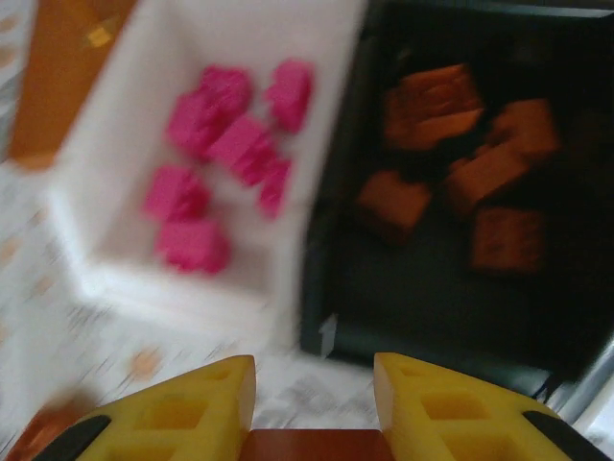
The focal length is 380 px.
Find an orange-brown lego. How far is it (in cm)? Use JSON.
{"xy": [390, 204], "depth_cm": 19.1}
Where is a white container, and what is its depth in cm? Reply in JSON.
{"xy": [113, 148], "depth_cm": 19.0}
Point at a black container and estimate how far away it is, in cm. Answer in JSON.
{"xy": [533, 335], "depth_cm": 17.9}
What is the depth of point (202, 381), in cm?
7.6
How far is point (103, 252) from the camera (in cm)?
19.1
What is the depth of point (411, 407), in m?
0.07
